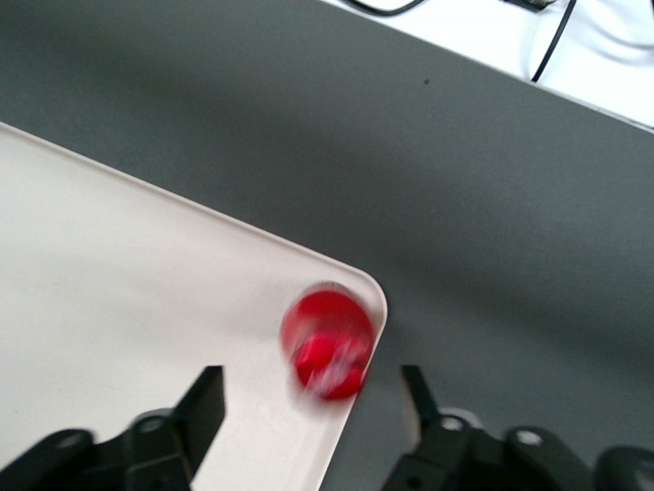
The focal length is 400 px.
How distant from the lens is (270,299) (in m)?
0.320

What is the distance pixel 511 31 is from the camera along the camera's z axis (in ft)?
1.112

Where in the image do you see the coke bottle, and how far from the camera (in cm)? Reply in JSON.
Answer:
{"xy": [328, 343], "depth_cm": 17.1}

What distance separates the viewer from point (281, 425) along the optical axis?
12.43 inches

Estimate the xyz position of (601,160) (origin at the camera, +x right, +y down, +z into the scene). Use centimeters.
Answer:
(23.6, -7.5, 34.1)

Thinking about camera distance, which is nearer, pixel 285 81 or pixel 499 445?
pixel 499 445

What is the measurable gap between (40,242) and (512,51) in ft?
1.397

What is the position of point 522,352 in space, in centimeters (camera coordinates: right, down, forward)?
(16.1, 8.9, 32.9)

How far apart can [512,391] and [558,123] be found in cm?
23.4

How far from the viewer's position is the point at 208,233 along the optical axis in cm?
32.1

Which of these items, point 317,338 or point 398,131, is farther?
point 398,131

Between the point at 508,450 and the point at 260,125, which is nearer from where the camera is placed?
the point at 508,450

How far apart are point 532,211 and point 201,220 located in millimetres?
279

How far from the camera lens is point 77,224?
1.037 feet

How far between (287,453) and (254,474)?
0.030 m

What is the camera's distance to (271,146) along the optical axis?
0.327 meters

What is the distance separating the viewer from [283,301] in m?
0.321

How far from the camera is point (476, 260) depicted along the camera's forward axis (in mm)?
331

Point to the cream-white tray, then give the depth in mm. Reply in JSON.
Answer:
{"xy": [153, 267], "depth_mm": 317}
